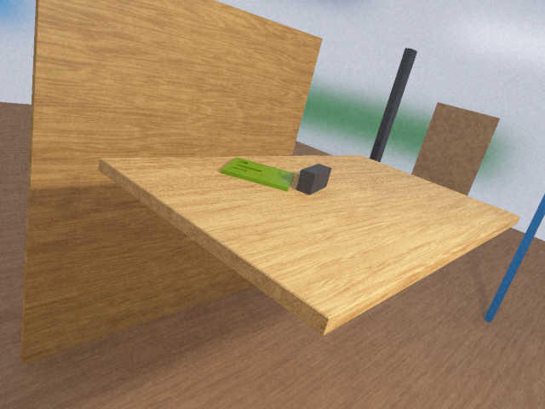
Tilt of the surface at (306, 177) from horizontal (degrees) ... 90 degrees
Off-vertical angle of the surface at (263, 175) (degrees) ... 88 degrees
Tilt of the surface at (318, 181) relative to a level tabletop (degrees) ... 90 degrees
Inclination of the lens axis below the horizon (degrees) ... 19 degrees
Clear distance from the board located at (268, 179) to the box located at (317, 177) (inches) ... 0.7 in
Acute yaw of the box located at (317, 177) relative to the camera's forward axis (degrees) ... 22 degrees
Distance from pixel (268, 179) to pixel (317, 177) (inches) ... 4.7 in
